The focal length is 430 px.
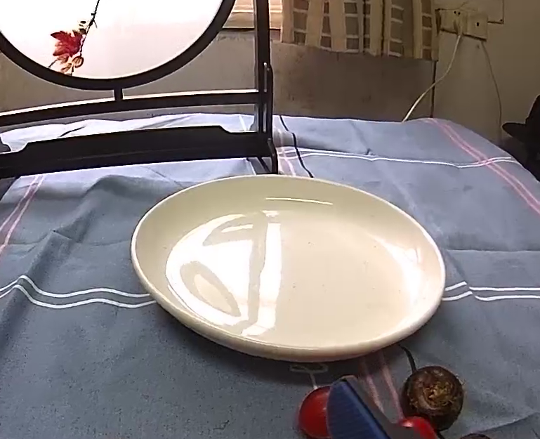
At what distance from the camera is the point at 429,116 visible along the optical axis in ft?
4.10

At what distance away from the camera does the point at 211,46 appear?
1.11 m

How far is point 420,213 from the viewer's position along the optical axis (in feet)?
1.59

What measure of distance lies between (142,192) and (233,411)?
31.4 cm

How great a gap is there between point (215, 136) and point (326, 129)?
26.4cm

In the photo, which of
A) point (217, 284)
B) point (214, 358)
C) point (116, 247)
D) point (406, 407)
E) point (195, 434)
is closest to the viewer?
point (195, 434)

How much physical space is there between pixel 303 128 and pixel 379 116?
647mm

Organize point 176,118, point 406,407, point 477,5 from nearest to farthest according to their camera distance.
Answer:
1. point 406,407
2. point 176,118
3. point 477,5

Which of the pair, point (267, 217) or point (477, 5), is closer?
point (267, 217)

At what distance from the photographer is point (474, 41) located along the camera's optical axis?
46.85 inches

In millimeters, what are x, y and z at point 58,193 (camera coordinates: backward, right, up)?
(-466, -247, 34)

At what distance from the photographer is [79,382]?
0.779ft

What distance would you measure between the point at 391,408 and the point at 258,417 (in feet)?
0.28

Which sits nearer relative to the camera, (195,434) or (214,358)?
(195,434)

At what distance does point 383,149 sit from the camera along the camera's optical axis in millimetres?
663

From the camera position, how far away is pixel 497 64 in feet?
4.04

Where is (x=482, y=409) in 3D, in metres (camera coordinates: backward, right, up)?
(-0.240, 0.148, -0.115)

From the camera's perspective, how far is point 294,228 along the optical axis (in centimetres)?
41.9

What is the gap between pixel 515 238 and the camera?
45.2 centimetres

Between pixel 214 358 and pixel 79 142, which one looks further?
pixel 79 142

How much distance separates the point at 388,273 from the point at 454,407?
148mm

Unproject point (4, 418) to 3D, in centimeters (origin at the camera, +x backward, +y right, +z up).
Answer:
(-20.0, -15.2, -11.8)

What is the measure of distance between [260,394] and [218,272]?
122 millimetres
